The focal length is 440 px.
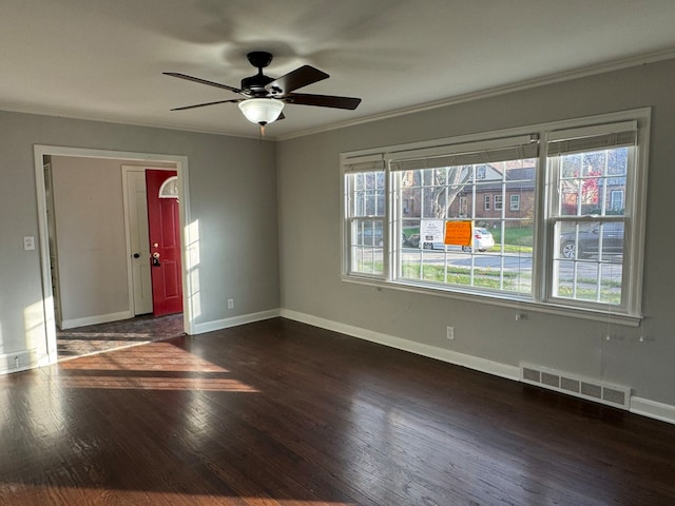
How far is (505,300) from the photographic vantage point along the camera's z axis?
3.84 m

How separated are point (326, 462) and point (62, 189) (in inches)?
196

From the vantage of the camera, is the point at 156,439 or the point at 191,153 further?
the point at 191,153

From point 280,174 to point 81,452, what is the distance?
4.12 meters

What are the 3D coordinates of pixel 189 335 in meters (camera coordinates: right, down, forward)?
(-1.81, 1.01, 5.38)

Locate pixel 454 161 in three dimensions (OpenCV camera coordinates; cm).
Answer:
(109, -85, 411)

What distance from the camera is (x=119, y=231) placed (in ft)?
20.1

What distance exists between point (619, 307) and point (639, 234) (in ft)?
1.82

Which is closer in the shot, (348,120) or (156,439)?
(156,439)

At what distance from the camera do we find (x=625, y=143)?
3102 mm

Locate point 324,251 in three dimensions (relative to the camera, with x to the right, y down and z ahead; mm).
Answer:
(-166, -20, 5555)

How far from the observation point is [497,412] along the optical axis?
3250mm

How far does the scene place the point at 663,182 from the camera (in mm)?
2982

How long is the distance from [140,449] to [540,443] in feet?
8.35

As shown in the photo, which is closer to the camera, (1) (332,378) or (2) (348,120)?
(1) (332,378)

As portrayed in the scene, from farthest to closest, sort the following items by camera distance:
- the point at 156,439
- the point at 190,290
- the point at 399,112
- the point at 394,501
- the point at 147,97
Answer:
the point at 190,290 > the point at 399,112 > the point at 147,97 > the point at 156,439 > the point at 394,501

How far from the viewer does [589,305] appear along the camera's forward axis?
134 inches

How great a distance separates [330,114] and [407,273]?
74.0 inches

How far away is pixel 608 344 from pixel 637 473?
105 centimetres

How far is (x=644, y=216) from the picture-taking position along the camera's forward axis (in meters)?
3.05

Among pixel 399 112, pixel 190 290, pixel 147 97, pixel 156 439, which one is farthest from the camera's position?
pixel 190 290

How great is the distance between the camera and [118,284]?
20.3 feet

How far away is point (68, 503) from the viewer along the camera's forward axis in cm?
229
